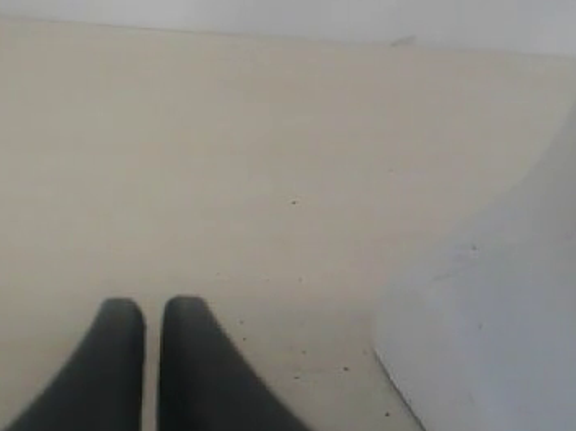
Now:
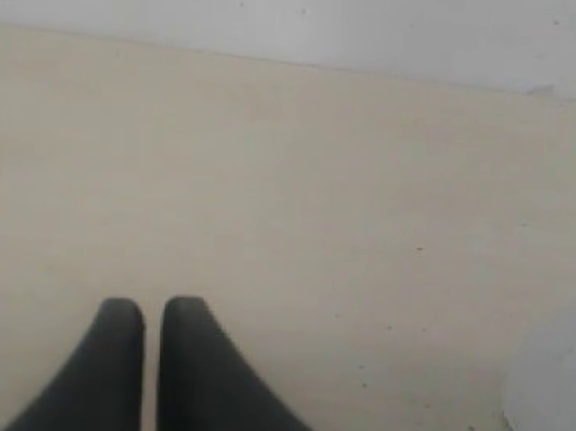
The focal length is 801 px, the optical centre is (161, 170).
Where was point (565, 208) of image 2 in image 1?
[427, 152]
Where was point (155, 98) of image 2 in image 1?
[27, 74]
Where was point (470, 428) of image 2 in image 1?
[345, 369]
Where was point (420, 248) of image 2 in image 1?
[294, 202]
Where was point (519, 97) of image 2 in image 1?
[383, 49]
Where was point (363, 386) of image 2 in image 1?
[243, 340]
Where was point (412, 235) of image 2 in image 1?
[286, 190]
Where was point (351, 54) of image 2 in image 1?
[222, 18]
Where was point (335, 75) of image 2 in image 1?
[207, 40]
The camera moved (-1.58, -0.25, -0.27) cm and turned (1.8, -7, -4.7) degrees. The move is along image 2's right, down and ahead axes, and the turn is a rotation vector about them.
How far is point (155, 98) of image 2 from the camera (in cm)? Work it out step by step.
Same point in image 1: (27, 74)
Lens distortion: small
Without the rotation = (27, 74) rotated by (-1.8, 7, 4.7) degrees = (133, 94)
Shift in x = 133 - 155 = -22 px
Pixels from centre = 133 - 161 = -28 px
Depth = (focal length * move right - pixels from centre * move ahead) / shift = (801 * (-1.58) - (-28) * (-0.27)) / (-22) = (-1265.58 - 7.56) / (-22) = -1273.14 / (-22) = 57.9 cm
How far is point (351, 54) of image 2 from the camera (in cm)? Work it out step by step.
Same point in image 1: (222, 18)
Lens distortion: small
Without the rotation = (222, 18) rotated by (-1.8, 7, 4.7) degrees = (333, 51)
Shift in x = 333 - 351 = -18 px
Pixels from centre = 333 - 161 = 172 px
Depth = (focal length * move right - pixels from centre * move ahead) / shift = (801 * (-1.58) - 172 * (-0.27)) / (-18) = (-1265.58 - (-46.44)) / (-18) = -1219.14 / (-18) = 67.7 cm
